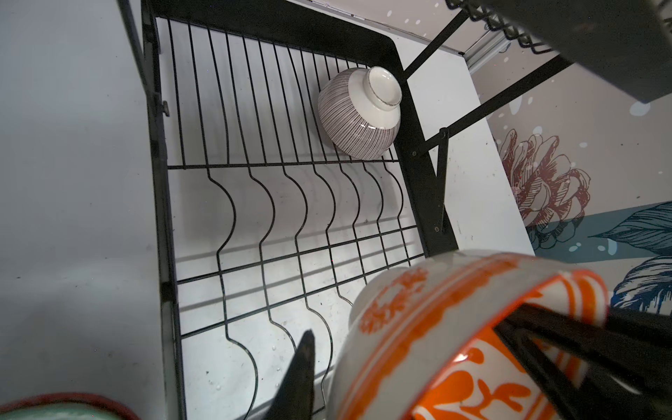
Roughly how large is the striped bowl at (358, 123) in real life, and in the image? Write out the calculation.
Real span ≈ 9.8 cm
Edges: (319, 113), (400, 113)
Span in the image = 400 - 319 = 81 px
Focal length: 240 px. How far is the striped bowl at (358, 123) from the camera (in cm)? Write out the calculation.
Depth = focal length · real span / span in the image = 240 · 9.8 / 81 = 29.0 cm
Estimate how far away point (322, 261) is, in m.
0.26
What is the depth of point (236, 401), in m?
0.20
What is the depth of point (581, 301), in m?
0.09
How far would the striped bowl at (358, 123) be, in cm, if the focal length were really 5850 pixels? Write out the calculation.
Depth = focal length · real span / span in the image = 5850 · 9.8 / 81 = 707.8 cm
